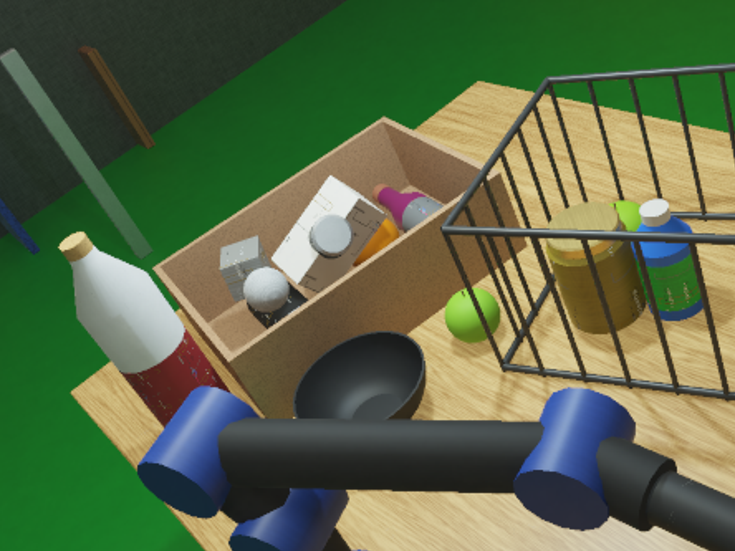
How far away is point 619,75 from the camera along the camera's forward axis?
103.0 centimetres

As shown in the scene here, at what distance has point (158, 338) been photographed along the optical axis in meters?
1.04

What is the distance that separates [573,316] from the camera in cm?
103.3

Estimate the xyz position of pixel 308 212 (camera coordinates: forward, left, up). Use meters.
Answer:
(1.211, 0.075, 0.081)

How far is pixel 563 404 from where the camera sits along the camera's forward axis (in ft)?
2.29

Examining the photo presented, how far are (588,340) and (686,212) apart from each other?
0.22 m

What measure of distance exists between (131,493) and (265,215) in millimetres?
1184

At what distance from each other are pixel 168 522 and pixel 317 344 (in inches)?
47.39

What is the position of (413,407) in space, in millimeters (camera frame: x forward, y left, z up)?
(998, -49, -143)

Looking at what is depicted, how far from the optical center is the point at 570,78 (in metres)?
1.07

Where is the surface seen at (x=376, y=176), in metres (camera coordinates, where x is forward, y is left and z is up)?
(1.408, -0.014, 0.149)

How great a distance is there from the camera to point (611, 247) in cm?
96.2

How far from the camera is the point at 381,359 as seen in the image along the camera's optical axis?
1.10m

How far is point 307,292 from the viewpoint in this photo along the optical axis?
1.33 metres

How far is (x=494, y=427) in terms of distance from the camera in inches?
27.62
